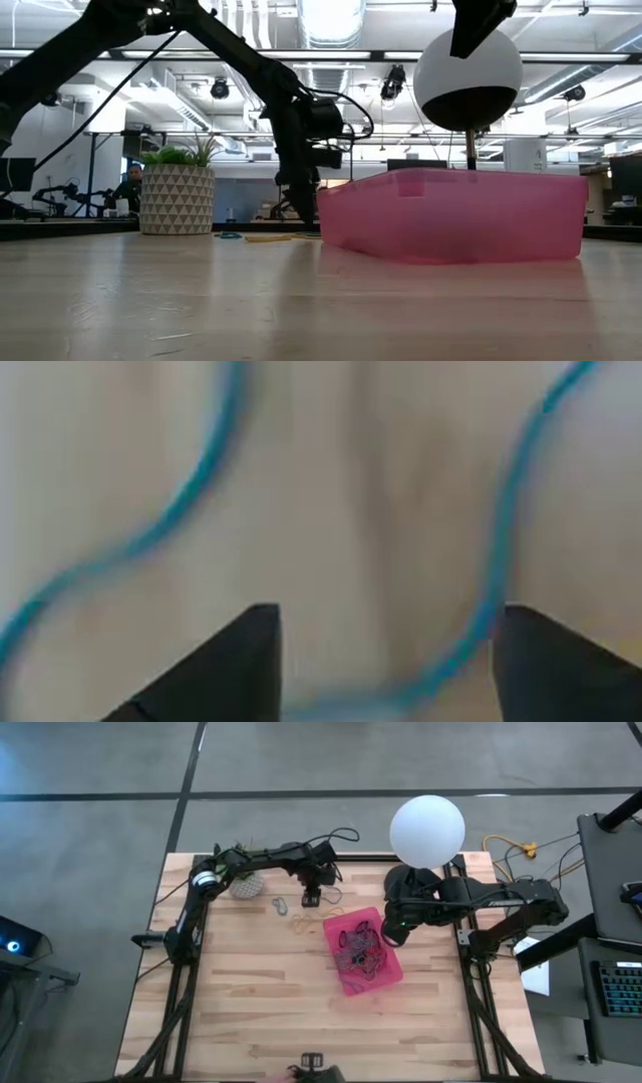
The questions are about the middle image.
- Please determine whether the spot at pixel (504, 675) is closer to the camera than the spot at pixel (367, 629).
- Yes
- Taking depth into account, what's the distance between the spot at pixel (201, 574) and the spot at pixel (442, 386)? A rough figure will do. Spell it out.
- Fifty-three millimetres
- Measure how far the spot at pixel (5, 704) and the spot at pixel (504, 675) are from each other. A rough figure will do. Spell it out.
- Ninety-one millimetres
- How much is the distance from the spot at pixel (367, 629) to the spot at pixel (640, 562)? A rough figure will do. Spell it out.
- Forty-seven millimetres
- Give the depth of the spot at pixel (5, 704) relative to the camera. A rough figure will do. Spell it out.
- One hundred forty-one millimetres
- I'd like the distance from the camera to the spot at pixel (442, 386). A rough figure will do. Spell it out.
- One hundred twenty-seven millimetres
